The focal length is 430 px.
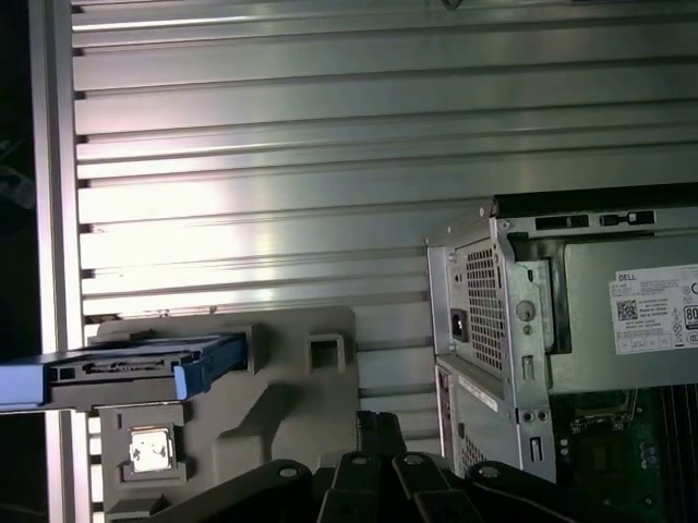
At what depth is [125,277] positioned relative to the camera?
37.2 centimetres

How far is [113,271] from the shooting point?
37.3 centimetres

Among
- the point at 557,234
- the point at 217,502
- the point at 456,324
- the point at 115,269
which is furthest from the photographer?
the point at 115,269

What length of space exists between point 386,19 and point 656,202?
0.936 feet

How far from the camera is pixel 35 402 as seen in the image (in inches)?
8.27

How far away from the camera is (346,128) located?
1.250ft

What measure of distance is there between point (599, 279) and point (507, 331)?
6.0 centimetres

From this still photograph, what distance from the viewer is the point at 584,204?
0.210 metres

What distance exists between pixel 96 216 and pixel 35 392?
0.206m

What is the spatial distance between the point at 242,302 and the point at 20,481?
1308mm

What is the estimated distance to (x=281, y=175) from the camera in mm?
378

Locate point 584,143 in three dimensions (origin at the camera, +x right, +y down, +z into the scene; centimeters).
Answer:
(21.2, -11.2, 38.5)

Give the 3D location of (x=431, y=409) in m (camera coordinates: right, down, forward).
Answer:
(0.071, 0.122, 0.371)

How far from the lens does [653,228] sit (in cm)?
21.2

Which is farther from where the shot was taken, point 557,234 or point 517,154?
point 517,154

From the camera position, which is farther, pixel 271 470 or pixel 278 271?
pixel 278 271

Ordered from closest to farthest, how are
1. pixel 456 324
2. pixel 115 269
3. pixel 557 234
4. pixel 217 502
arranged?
pixel 217 502 < pixel 557 234 < pixel 456 324 < pixel 115 269

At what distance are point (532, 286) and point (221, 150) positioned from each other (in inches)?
11.29

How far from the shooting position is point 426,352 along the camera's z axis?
1.223ft

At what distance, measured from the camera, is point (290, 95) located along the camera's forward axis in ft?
1.252

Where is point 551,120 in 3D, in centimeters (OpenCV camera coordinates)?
(18.2, -13.2, 38.5)

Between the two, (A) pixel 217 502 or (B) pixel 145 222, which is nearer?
(A) pixel 217 502

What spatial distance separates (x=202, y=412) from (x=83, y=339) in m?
0.123
